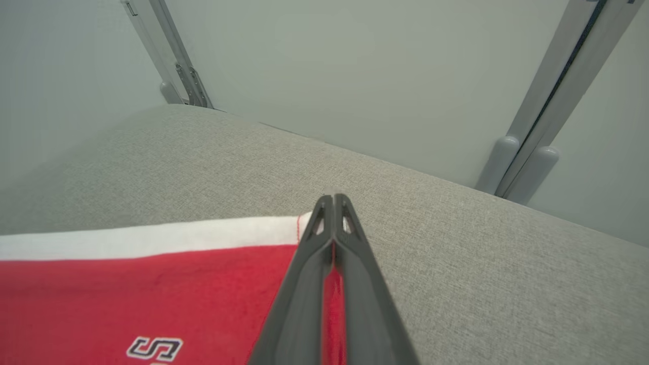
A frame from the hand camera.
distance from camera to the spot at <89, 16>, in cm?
58 cm
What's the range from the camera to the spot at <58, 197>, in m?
0.27 m
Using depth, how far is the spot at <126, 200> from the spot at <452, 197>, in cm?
32 cm
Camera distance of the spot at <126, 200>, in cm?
25 cm
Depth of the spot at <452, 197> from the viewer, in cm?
24 cm
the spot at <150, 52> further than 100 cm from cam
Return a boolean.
False
